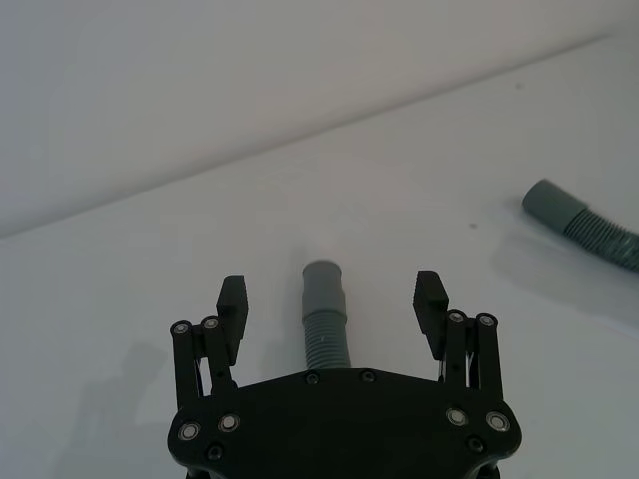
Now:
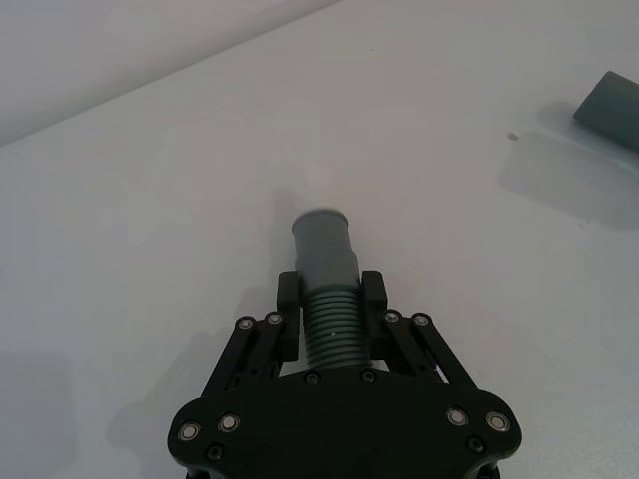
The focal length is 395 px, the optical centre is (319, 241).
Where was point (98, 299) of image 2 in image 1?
[174, 308]
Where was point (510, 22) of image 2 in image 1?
[482, 143]
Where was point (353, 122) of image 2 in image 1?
[357, 206]
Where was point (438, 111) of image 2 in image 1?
[420, 203]
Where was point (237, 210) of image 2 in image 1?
[272, 259]
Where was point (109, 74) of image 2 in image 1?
[189, 161]
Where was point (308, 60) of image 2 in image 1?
[329, 161]
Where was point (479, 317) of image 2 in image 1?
hidden
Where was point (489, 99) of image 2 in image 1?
[460, 197]
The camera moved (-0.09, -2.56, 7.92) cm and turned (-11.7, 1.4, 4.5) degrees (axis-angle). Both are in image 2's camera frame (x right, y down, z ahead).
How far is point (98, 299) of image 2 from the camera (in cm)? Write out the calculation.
In image 1: (174, 308)
Lens distortion: small
With the camera's turn undone = (174, 308) rotated by (11.7, -1.4, -4.5) degrees = (168, 238)
Shift in x = 168 - 98 = 70 px
Pixels from centre = 168 - 319 = -151 px
Depth = (focal length · move right - pixels from centre · move ahead) / shift = (395 · (-0.09) - (-151) · 7.92) / 70 = (-35.55 - (-1195.92)) / 70 = 1160.37 / 70 = 16.6 cm
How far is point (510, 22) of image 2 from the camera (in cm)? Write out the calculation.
In image 1: (482, 143)
Lens distortion: small
With the camera's turn undone = (482, 143) rotated by (11.7, -1.4, -4.5) degrees = (471, 40)
Shift in x = 471 - 510 = -39 px
Pixels from centre = 471 - 319 = 152 px
Depth = (focal length · move right - pixels from centre · move ahead) / shift = (395 · (-0.09) - 152 · 7.92) / (-39) = (-35.55 - 1203.84) / (-39) = -1239.39 / (-39) = 31.8 cm
